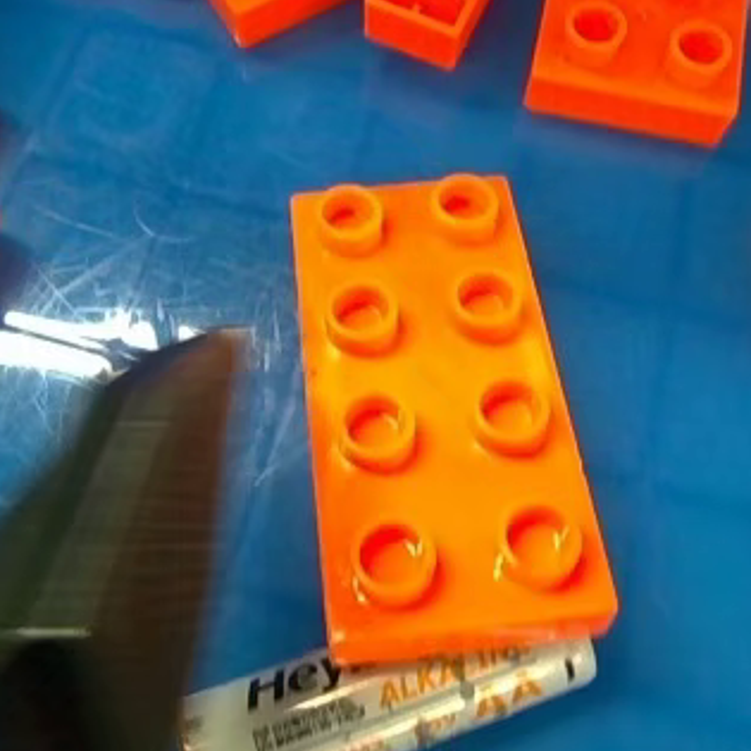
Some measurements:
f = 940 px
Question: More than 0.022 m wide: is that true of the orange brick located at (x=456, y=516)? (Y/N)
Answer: Y

